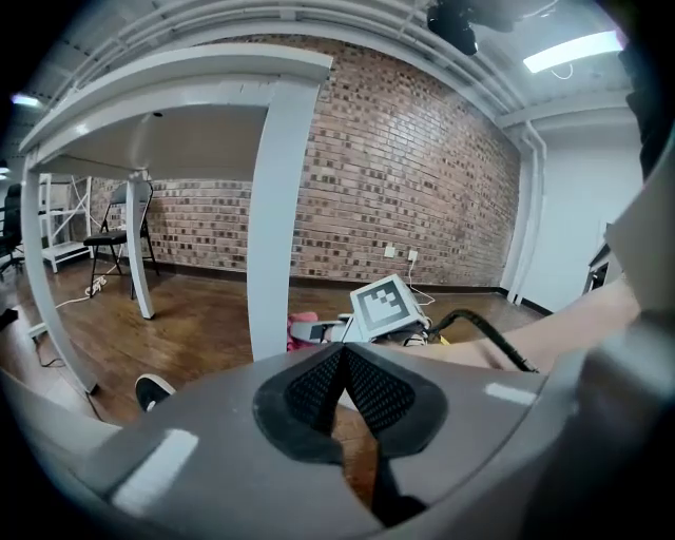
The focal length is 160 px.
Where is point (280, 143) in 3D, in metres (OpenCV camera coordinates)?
(-0.066, -0.132, 0.142)

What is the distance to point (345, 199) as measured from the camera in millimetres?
1185

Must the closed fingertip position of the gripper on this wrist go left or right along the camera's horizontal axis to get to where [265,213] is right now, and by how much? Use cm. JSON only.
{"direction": "left", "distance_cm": 9.1}

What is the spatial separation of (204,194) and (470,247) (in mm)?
2705

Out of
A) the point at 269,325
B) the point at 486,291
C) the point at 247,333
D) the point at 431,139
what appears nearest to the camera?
the point at 269,325

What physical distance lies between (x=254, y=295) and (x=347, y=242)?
1.133 m

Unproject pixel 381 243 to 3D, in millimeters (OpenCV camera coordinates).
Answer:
(345, -190, 1342)

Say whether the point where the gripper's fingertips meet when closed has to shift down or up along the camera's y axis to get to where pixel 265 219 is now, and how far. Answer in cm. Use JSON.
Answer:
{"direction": "up", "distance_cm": 10.3}

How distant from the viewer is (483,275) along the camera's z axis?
70.11 inches

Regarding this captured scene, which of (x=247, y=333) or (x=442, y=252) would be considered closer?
(x=247, y=333)

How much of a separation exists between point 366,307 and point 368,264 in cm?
120.7

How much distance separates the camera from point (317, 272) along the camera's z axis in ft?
4.280

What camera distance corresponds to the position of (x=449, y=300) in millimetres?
1468

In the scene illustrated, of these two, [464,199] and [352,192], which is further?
[464,199]

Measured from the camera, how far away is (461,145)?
1214 millimetres

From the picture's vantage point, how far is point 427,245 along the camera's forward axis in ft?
4.744

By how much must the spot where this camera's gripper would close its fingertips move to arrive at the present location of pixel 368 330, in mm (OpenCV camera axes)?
(22, 20, 58)

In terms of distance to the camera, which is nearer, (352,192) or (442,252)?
(352,192)

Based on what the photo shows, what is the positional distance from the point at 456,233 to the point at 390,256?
2.759ft

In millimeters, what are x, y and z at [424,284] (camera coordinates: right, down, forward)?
(882, 205, 1568)

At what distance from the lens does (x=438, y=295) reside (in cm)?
155.1

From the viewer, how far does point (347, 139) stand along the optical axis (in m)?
1.050

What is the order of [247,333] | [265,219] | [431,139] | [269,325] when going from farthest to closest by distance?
[431,139] → [247,333] → [269,325] → [265,219]

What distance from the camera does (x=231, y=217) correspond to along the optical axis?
3.436 ft

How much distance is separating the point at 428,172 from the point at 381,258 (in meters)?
0.934

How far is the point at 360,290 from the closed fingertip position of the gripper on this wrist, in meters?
0.095

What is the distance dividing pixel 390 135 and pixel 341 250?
1.079 m
